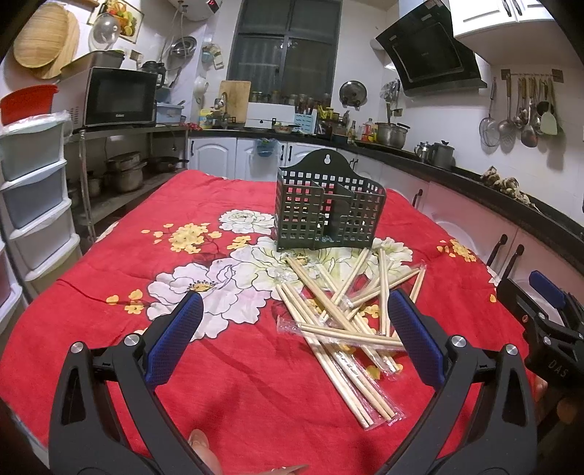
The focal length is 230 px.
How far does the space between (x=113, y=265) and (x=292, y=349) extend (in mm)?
272

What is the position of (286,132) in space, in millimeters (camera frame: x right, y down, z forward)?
(-50, -962, 2012)

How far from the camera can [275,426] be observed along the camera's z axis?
0.391 feet

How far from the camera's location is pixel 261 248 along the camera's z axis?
1.156ft

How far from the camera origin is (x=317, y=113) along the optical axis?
211.7 cm

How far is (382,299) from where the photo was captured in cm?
26.1

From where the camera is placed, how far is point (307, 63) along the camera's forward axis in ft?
6.526

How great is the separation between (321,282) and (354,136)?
7.160 feet

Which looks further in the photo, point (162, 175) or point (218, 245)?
point (162, 175)

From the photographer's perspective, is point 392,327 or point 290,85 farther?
point 290,85

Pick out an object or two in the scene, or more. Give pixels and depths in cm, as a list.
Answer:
- red floral tablecloth (110,256): 26.4 cm
- dark green lattice utensil holder (329,208): 36.0 cm

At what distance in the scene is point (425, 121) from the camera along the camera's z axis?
1.357 meters

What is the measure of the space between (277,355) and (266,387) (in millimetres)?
35

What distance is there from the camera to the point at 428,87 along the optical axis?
3.769 ft

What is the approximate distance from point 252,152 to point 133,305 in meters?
1.717

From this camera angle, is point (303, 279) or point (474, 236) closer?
point (303, 279)

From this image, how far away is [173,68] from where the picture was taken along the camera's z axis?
4.844 ft

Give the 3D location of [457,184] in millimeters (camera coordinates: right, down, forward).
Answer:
(473, -137, 504)
